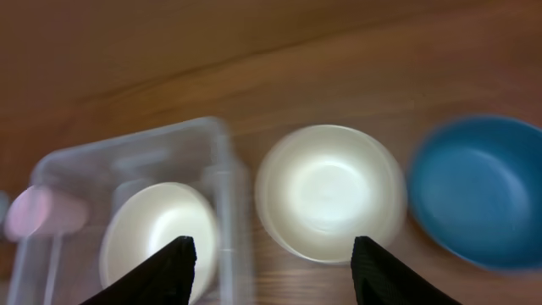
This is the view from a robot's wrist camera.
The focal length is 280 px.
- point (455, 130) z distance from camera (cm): 33
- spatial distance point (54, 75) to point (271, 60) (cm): 45
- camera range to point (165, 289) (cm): 7
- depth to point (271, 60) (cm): 50
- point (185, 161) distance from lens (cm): 41
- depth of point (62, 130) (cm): 57
